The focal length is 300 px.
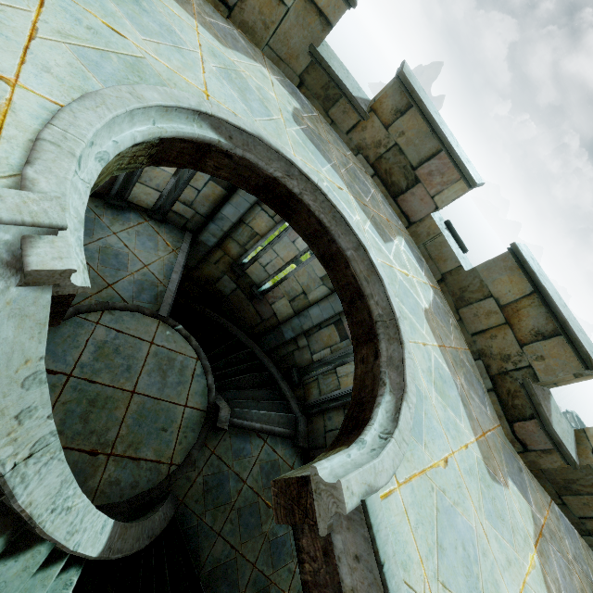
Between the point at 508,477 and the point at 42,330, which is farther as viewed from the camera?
the point at 508,477

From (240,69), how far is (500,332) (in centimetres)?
566

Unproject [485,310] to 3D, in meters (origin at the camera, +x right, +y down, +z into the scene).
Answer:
(3.40, 0.26, 5.31)

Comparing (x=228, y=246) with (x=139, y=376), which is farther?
(x=228, y=246)

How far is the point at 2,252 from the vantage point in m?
1.19

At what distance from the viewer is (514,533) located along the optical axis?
325 cm

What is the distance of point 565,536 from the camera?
4.37 meters

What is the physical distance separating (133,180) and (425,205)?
6158 mm

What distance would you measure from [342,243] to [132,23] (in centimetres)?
298

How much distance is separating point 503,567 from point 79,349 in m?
6.31

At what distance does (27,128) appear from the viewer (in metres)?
1.51

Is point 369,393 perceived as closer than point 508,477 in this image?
Yes

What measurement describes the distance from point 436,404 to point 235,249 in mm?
6352

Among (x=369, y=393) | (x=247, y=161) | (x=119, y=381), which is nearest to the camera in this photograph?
(x=369, y=393)

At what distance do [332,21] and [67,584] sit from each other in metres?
7.28

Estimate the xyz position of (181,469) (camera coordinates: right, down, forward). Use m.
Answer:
(-2.06, 3.09, 5.30)

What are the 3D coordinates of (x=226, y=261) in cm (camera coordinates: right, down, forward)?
(-202, -100, 855)

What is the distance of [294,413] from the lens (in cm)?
762

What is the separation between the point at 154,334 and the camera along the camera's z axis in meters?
6.09

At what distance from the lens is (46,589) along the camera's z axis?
2055 mm

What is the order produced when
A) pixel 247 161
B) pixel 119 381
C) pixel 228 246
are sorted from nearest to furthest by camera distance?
1. pixel 247 161
2. pixel 119 381
3. pixel 228 246

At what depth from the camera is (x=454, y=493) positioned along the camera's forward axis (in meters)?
2.76

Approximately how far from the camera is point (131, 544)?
3082 mm
